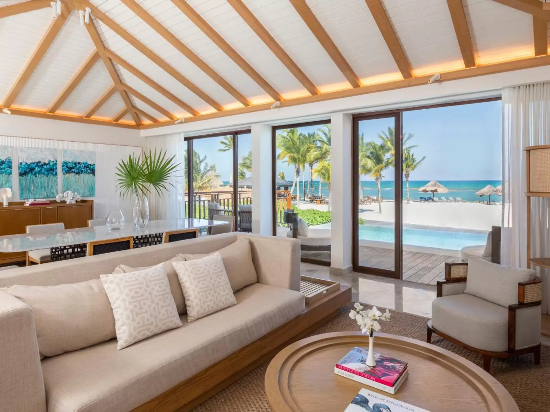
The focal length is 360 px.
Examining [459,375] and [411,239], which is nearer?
[459,375]

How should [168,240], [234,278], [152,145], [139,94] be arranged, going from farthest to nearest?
1. [152,145]
2. [139,94]
3. [168,240]
4. [234,278]

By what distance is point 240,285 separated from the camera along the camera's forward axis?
3033 millimetres

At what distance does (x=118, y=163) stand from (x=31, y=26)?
3.17 m

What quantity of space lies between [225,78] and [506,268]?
13.9 ft

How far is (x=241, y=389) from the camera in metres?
2.33

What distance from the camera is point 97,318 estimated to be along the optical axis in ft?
6.48

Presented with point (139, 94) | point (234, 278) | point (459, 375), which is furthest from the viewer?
point (139, 94)

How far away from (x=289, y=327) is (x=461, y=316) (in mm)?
1245

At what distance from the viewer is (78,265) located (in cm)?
226

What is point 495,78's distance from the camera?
382cm

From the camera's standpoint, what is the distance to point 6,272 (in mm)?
2044

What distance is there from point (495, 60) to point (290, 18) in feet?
7.19

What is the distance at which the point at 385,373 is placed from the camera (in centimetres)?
176

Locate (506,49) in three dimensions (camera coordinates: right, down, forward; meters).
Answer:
(2.32, -1.57, 3.65)

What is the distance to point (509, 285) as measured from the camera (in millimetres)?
2670

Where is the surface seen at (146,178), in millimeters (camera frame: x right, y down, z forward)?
(-1568, -341, 4378)

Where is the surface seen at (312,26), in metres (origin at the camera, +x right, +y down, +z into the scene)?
(0.39, -1.87, 3.77)

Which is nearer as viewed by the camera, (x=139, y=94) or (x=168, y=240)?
(x=168, y=240)

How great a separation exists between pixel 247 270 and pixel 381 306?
1.61 m

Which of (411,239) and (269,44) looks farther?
(411,239)

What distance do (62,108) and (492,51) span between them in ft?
21.5

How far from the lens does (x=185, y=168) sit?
749 cm
